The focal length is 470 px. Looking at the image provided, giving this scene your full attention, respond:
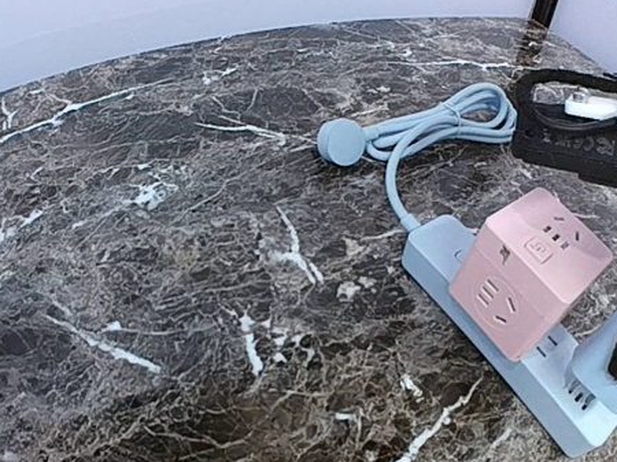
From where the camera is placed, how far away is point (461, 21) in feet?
2.12

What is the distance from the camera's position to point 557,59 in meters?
0.61

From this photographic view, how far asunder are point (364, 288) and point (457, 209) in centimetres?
11.4

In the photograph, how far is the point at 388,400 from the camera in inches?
9.62

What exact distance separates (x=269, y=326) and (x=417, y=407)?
0.10 meters

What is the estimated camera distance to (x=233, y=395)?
0.777ft

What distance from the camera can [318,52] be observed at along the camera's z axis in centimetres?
50.9

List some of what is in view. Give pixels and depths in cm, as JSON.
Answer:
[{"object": "pale blue power strip", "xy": [487, 339], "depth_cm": 25.9}, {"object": "pink cube plug", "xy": [532, 270], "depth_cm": 20.4}]

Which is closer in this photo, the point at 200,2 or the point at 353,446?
the point at 353,446

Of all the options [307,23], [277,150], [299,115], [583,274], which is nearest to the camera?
[583,274]

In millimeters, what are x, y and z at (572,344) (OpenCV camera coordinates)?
(160, 64, 247)

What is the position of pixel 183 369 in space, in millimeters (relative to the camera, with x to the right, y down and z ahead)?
(-68, 76, 244)

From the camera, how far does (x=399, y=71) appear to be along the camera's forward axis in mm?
496

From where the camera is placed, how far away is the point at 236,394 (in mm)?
238

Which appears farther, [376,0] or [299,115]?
[376,0]

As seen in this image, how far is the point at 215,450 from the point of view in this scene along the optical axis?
0.22 meters

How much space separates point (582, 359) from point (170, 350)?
0.22 meters

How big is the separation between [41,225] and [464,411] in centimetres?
30.8
